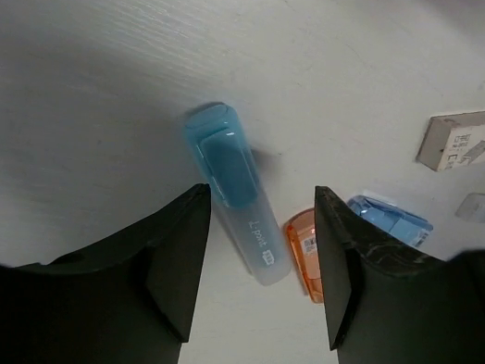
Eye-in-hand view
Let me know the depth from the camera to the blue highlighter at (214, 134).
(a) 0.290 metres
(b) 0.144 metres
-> (b)
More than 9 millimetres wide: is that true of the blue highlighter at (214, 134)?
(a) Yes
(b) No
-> (a)
